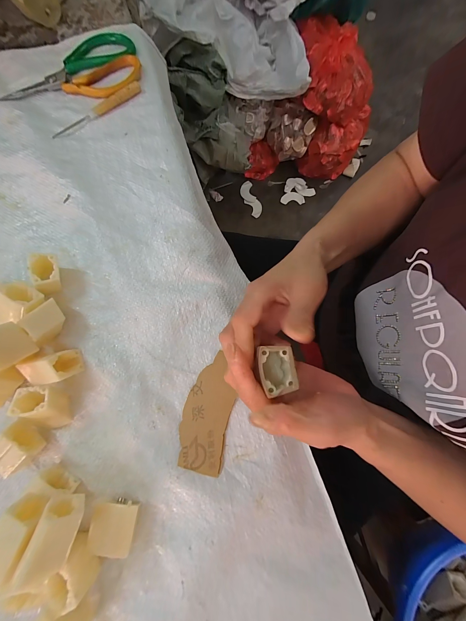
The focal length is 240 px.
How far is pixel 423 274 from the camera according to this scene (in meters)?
0.198

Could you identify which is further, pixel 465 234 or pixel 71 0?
pixel 71 0

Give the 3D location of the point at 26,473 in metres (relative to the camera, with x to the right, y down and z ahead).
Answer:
(-0.208, 0.164, 0.243)

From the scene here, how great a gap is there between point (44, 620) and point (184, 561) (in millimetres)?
103

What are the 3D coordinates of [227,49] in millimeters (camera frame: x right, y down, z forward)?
(-17, -824, 760)

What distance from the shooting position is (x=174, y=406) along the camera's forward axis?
0.247 m

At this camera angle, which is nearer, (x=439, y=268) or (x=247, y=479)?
(x=439, y=268)

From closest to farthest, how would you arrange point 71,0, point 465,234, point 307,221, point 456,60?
point 465,234, point 456,60, point 71,0, point 307,221

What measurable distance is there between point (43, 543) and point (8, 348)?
152 mm

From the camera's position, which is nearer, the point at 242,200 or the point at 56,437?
the point at 56,437

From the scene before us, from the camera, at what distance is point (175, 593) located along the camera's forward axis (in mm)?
206

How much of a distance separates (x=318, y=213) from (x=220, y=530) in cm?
113.6

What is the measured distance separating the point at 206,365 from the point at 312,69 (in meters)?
1.078

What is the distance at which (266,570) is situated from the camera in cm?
21.2

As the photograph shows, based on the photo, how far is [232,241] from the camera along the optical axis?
46.8cm

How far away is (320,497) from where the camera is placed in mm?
234

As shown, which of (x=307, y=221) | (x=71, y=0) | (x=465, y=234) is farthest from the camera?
(x=307, y=221)

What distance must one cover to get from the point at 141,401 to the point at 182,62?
94.7 centimetres

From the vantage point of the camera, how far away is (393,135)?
117.7 cm

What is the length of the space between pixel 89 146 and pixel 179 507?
432 millimetres

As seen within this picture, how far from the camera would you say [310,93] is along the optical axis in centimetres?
86.6

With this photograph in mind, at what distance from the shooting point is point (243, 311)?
0.605ft

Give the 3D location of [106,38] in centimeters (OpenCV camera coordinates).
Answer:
(-17.9, -38.5, 34.0)
